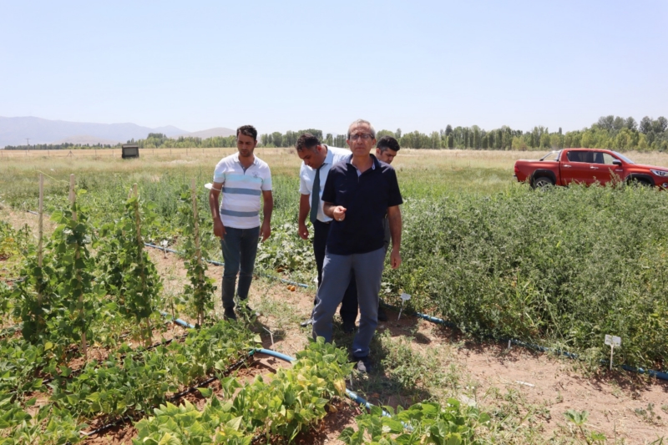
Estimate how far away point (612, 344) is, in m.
3.08
